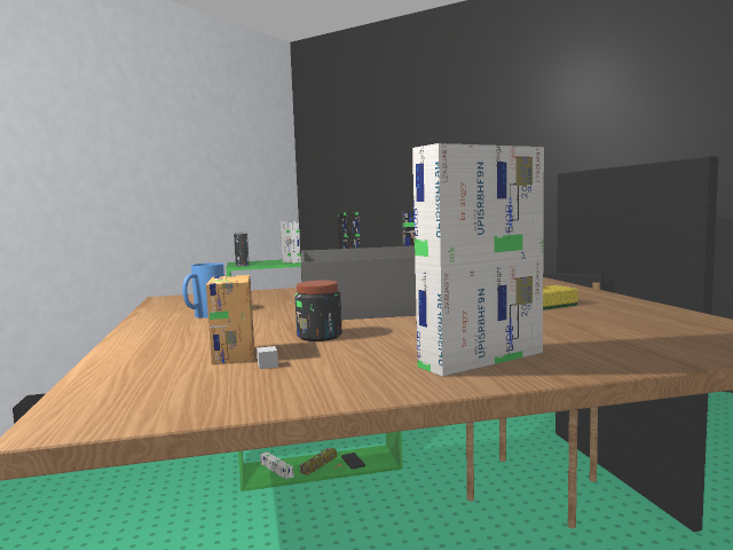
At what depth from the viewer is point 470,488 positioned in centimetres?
216.8

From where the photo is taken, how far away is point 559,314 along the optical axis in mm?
1110

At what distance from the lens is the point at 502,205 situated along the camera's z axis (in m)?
0.767

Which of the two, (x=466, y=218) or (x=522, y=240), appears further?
(x=522, y=240)

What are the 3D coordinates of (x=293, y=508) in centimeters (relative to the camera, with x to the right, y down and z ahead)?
(-28.1, 90.0, 216.6)

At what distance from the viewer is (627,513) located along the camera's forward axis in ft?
6.727

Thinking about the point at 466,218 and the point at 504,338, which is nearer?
the point at 466,218

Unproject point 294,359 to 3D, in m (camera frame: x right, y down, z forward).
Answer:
(-0.108, 0.127, 0.850)

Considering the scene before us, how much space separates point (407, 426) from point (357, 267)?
517mm

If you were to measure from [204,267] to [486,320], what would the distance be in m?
0.656

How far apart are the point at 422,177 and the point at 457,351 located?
0.773ft

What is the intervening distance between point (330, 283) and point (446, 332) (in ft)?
0.949

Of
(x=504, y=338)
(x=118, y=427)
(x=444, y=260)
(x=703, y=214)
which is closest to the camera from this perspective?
(x=118, y=427)

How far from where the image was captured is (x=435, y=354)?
2.452ft

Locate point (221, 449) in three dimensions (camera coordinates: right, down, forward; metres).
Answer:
(-0.154, 0.186, 0.597)

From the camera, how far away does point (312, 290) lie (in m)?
0.942

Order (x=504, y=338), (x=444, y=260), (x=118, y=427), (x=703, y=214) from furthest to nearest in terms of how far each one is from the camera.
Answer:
(x=703, y=214) → (x=504, y=338) → (x=444, y=260) → (x=118, y=427)

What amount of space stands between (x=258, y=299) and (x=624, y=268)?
1.497 meters

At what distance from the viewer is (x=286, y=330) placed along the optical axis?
1.049 m

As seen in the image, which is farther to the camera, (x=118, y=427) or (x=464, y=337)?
(x=464, y=337)

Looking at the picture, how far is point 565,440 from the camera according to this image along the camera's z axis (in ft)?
8.799

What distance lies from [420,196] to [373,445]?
2173 millimetres

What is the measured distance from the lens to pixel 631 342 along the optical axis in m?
0.883
